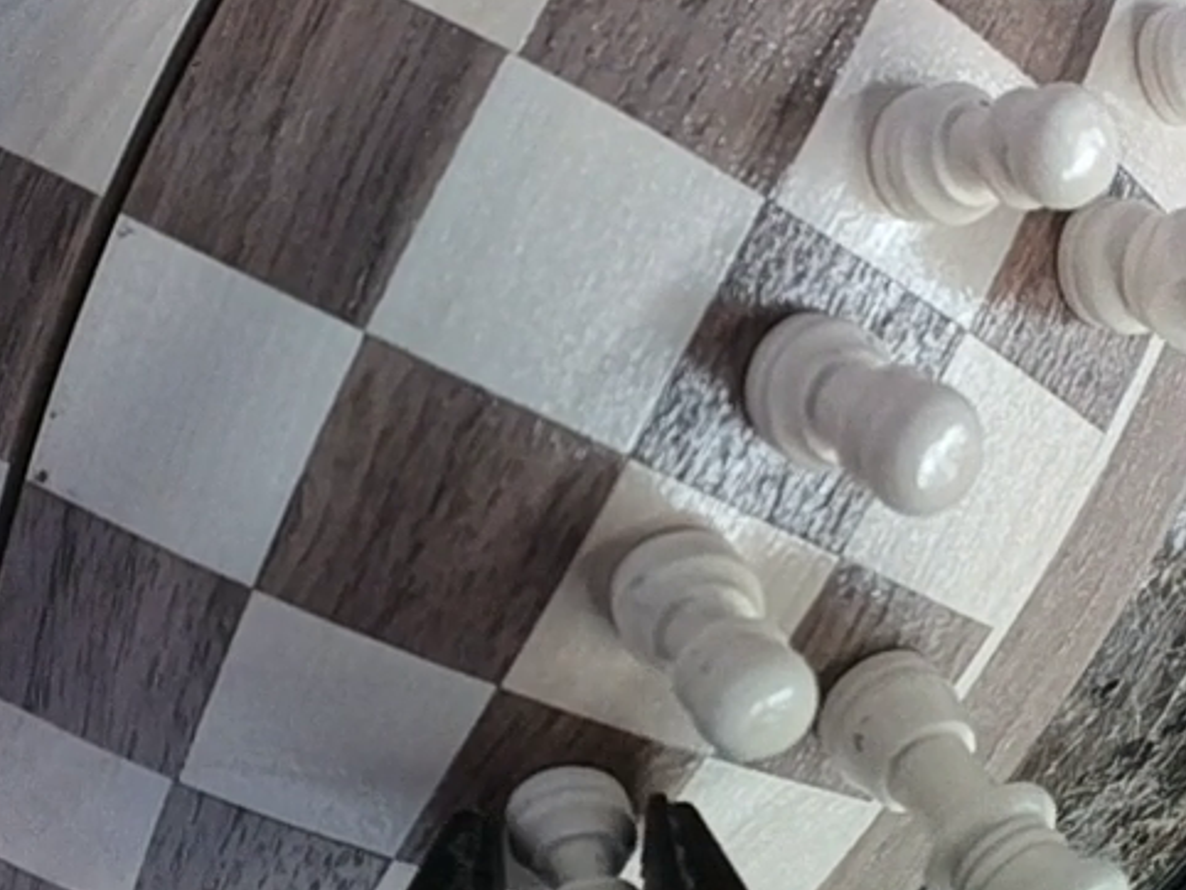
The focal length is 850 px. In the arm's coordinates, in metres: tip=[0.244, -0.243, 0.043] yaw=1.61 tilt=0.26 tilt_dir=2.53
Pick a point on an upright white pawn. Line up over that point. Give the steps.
Upright white pawn: at (572, 846)
Where the gripper would land: (574, 840)
Gap right in the picture ≈ -0.001 m
Gap up in the picture ≈ 0.003 m
Picture right, in the arm's axes = (cos(yaw), sin(yaw)) = (cos(1.61), sin(1.61)) = (-0.039, 0.999)
Picture up, in the arm's axes = (-sin(yaw), cos(yaw)) = (-0.999, -0.039)
Move = gap right × picture right + gap up × picture up = -0.001 × (-0.039, 0.999) + 0.003 × (-0.999, -0.039) = (-0.003, -0.001) m
Goal = tip + move = (0.244, -0.243) + (-0.003, -0.001) = (0.241, -0.244) m
Distance to move = √((-0.003)² + (-0.001)²) = 0.003 m
Lined up before moving (within 0.02 m)? 0.003 < 0.02, so yes
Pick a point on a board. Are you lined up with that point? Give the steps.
Board: at (527, 244)
Where the gripper would land: (574, 840)
Gap right in the picture ≈ -0.003 m
Gap up in the picture ≈ 0.070 m
Picture right, in the arm's axes = (cos(yaw), sin(yaw)) = (cos(1.61), sin(1.61)) = (-0.039, 0.999)
Picture up, in the arm's axes = (-sin(yaw), cos(yaw)) = (-0.999, -0.039)
Move = gap right × picture right + gap up × picture up = -0.003 × (-0.039, 0.999) + 0.070 × (-0.999, -0.039) = (-0.070, -0.006) m
Goal = tip + move = (0.244, -0.243) + (-0.070, -0.006) = (0.174, -0.249) m
Distance to move = √((-0.070)² + (-0.006)²) = 0.070 m
Lined up (within 0.02 m)? 0.070 ≥ 0.02, so no
